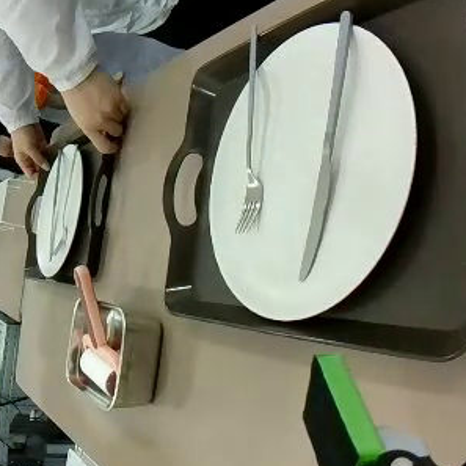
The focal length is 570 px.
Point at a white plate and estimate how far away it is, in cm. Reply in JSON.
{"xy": [63, 179], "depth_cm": 111.3}
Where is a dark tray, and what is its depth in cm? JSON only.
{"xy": [419, 305], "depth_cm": 36.1}
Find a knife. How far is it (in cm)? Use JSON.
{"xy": [322, 198], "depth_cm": 44.8}
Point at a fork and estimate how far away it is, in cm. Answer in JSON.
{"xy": [256, 190], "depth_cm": 53.5}
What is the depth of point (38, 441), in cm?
254.9
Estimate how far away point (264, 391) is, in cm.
49.5
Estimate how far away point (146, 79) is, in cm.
86.3
